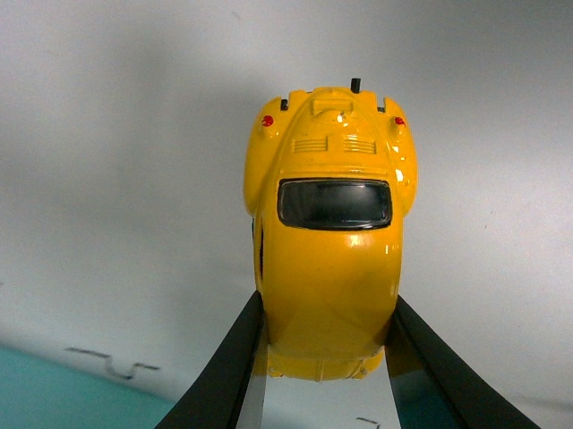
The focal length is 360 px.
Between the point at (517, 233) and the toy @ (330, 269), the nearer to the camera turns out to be the toy @ (330, 269).
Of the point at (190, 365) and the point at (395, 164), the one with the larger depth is the point at (190, 365).
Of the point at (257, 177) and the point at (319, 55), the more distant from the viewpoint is the point at (319, 55).
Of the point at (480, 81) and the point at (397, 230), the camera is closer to the point at (397, 230).
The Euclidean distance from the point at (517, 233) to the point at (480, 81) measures 0.082 metres.
